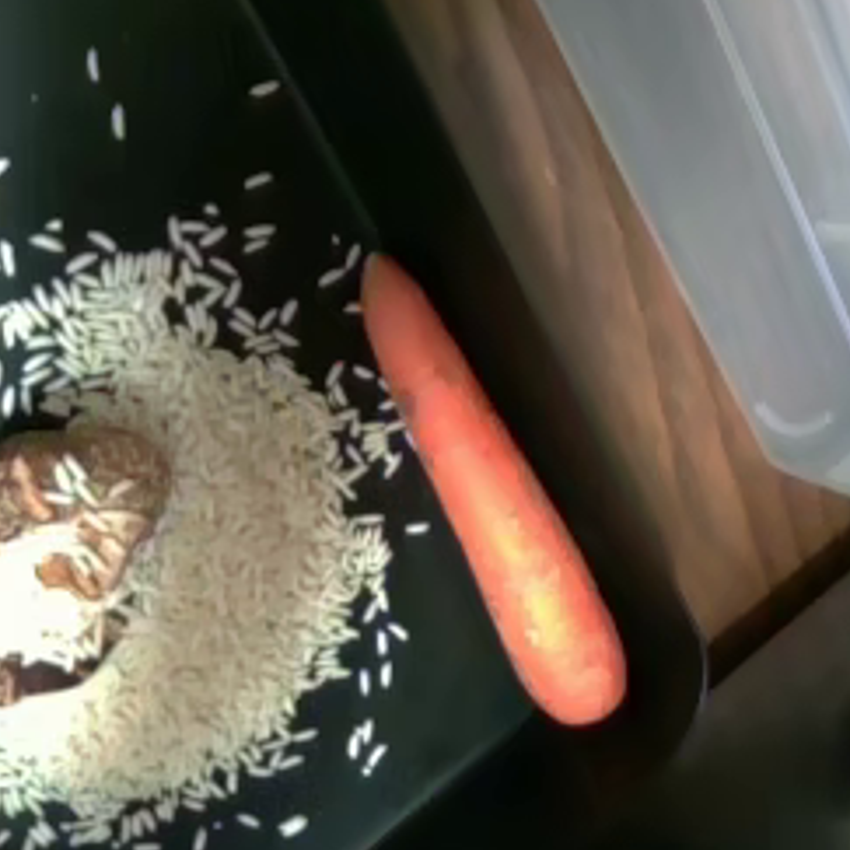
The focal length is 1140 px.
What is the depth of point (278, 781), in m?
0.296
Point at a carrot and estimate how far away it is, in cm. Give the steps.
Pixel: (529, 571)
Opposite edges: (390, 261), (596, 718)
Apparent size = √((596 − 390)² + (718 − 261)²) = 501 px
True size ≈ 13.0 cm
Depth = focal length × true size ÷ apparent size = 1140 × 13.0 ÷ 501 = 29.6 cm
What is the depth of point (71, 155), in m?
0.233
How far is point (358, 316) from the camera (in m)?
0.271
